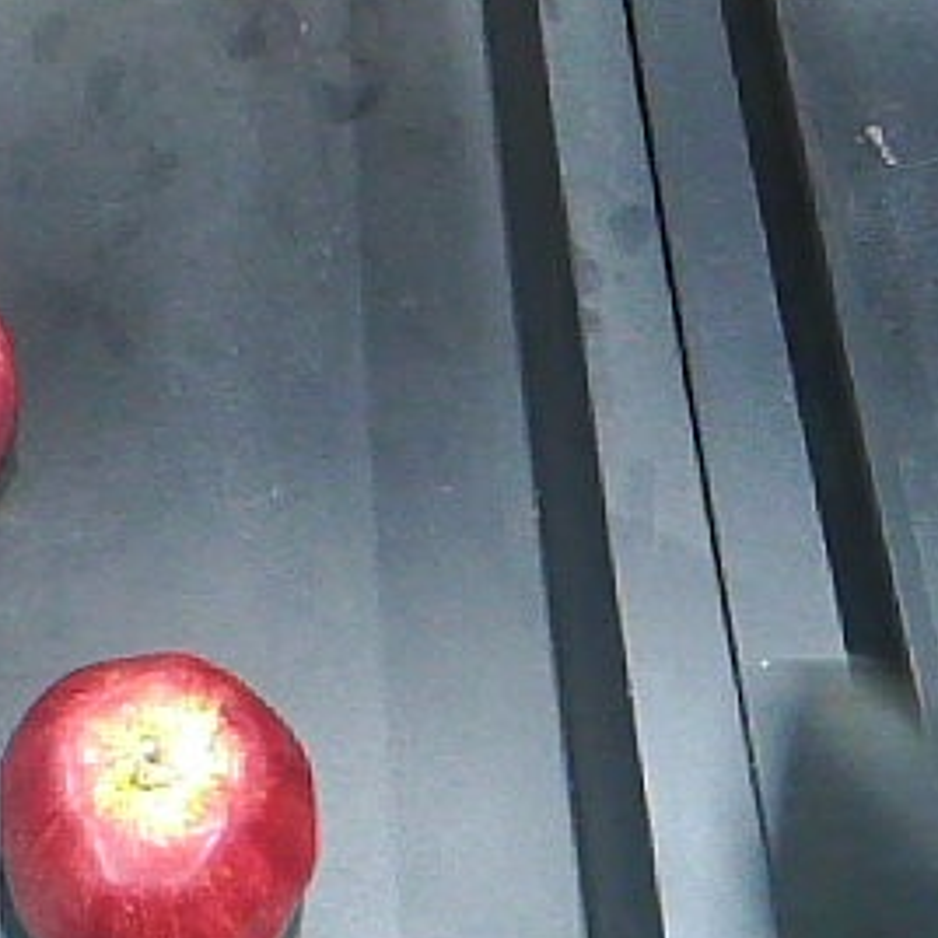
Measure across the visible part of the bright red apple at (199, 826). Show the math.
Actual size ≈ 7.1 cm
Opposite edges: (1, 826), (316, 826)
Size in the image = 316 - 1 = 315 px
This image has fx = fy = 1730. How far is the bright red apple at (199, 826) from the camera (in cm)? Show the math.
Distance from the camera = focal length * actual size / size in the image = 1730 * 7.1 / 315 = 39.0 cm
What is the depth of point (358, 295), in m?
0.528
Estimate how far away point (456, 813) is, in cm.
44.9
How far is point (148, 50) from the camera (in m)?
0.577
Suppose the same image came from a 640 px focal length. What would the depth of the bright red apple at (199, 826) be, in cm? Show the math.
Distance from the camera = focal length * actual size / size in the image = 640 * 7.1 / 315 = 14.4 cm
